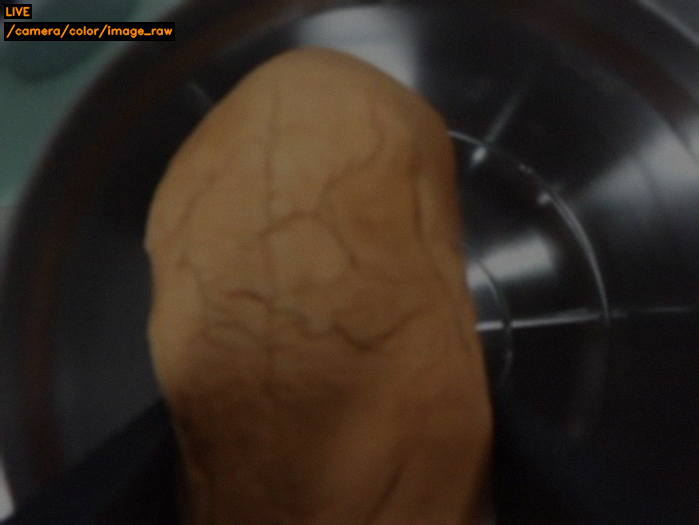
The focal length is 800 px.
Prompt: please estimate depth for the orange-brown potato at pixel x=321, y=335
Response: 11 cm

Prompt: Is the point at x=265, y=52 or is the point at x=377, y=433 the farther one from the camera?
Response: the point at x=265, y=52

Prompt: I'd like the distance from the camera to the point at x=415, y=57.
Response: 18 cm

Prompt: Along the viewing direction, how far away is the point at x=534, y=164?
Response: 20 cm

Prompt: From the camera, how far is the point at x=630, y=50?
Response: 16 cm

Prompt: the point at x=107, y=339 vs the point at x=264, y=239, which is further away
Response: the point at x=107, y=339

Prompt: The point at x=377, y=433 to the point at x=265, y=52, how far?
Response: 9 cm

